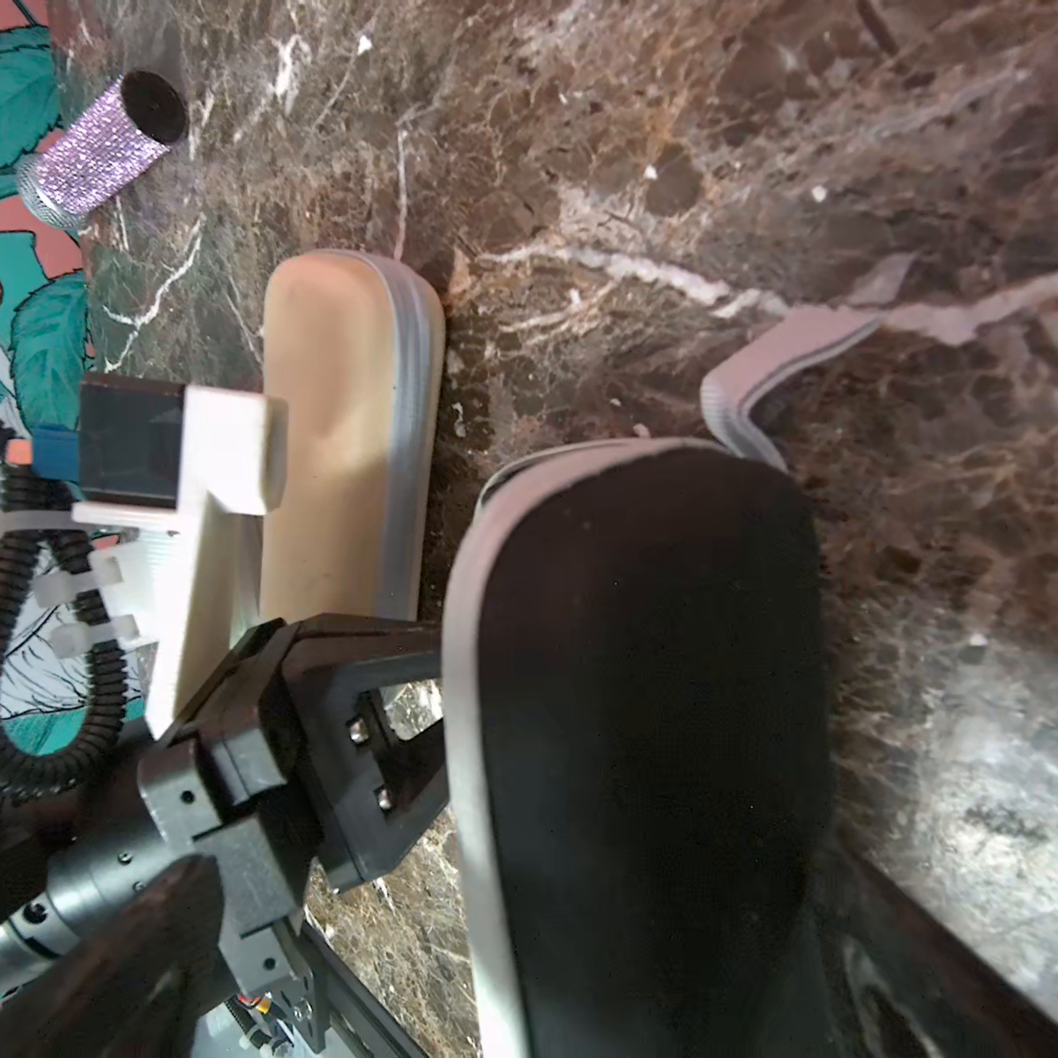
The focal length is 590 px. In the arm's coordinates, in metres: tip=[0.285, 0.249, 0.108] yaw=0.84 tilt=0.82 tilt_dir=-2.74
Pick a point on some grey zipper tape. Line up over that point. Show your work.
Grey zipper tape: at (816, 332)
Where the gripper would land: (536, 887)
Error right in the picture: about 0.006 m
Error up in the picture: about 0.090 m
Picture right, in the arm's axes = (cos(yaw), sin(yaw)) = (cos(0.84), sin(0.84)) = (0.667, 0.745)
Picture up, in the arm's axes = (-sin(yaw), cos(yaw)) = (-0.745, 0.667)
Move = error right * picture right + error up * picture up = 0.006 * (0.667, 0.745) + 0.090 * (-0.745, 0.667) = (-0.063, 0.065) m
New position = tip + move = (0.285, 0.249) + (-0.063, 0.065) = (0.222, 0.314) m
Distance to move = sqrt((-0.063)^2 + 0.065^2) = 0.091 m
Lined up already (within 0.02 m)? 0.091 >= 0.02, so no
